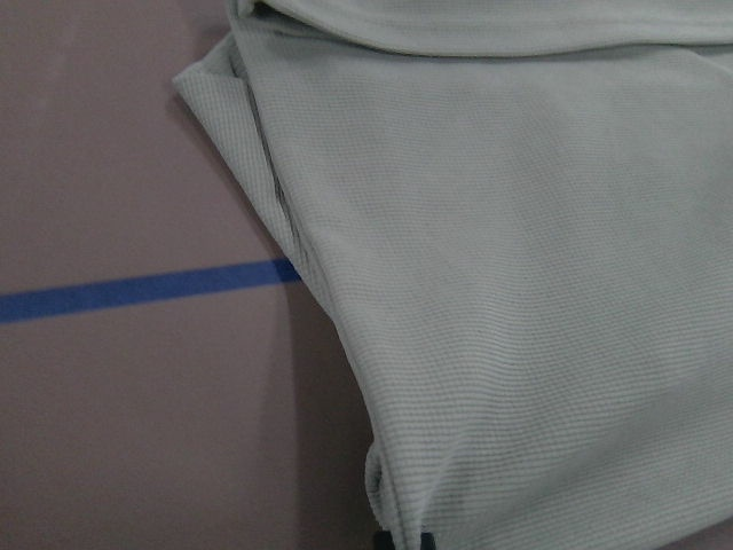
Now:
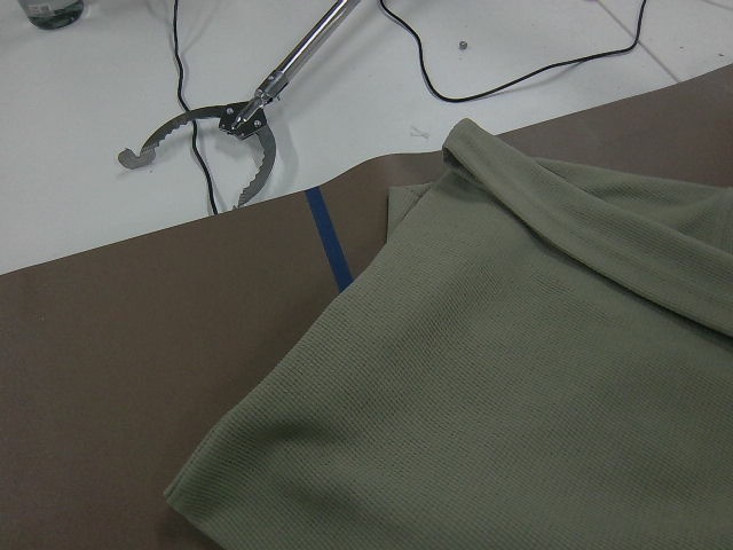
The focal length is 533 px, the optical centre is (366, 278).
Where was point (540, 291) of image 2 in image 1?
out of view
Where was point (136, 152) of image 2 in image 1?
out of view
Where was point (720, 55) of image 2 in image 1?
out of view
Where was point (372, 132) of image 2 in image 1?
out of view
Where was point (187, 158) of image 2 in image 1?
out of view
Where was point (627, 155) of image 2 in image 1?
out of view
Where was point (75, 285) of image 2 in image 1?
out of view
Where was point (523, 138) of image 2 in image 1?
out of view
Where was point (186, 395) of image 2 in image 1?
out of view
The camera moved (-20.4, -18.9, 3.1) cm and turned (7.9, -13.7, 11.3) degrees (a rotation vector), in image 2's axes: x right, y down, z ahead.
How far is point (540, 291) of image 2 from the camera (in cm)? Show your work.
In image 1: out of view, so can't triangulate
Depth by eye ≈ 31.3 cm
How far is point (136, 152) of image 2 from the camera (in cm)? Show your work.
In image 1: out of view, so can't triangulate
Depth by eye ≈ 54.0 cm
